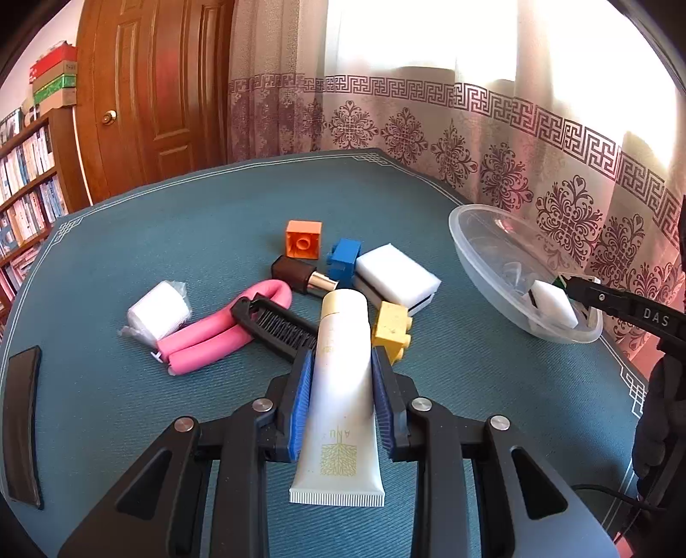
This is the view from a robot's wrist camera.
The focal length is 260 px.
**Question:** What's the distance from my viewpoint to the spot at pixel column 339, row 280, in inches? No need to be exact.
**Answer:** It's roughly 9in from the lens.

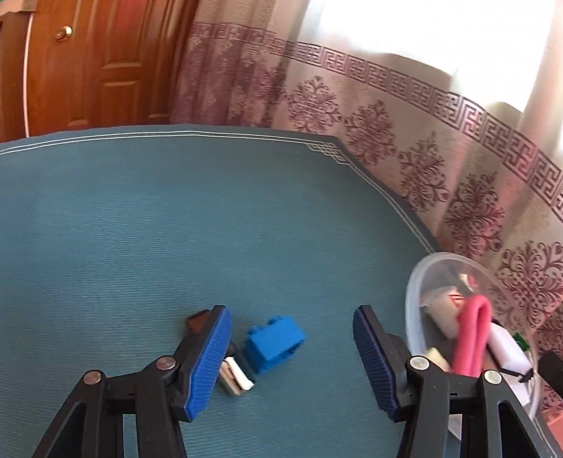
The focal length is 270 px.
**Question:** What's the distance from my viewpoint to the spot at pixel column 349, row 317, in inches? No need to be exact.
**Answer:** It's roughly 8in from the lens.

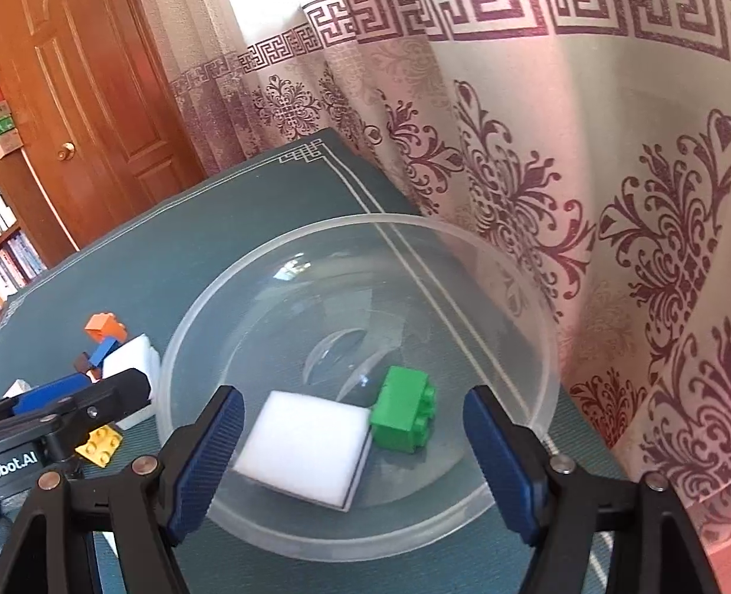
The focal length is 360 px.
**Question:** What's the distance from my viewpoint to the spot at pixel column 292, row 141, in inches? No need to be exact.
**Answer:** It's roughly 22in from the lens.

